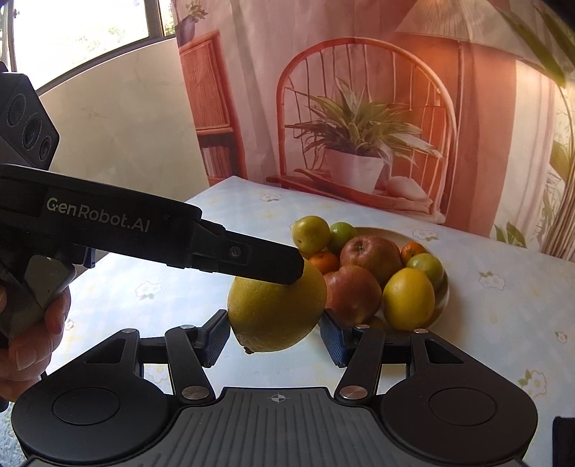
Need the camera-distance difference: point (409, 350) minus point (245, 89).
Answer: Roughly -50.5 cm.
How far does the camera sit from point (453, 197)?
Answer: Roughly 44.3 cm.
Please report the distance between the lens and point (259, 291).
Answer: Roughly 11.9 cm.
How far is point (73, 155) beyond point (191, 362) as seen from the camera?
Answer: Roughly 71.8 cm.
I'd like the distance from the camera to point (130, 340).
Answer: Roughly 7.7 cm.
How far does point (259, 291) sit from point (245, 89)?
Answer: Roughly 63.4 cm.
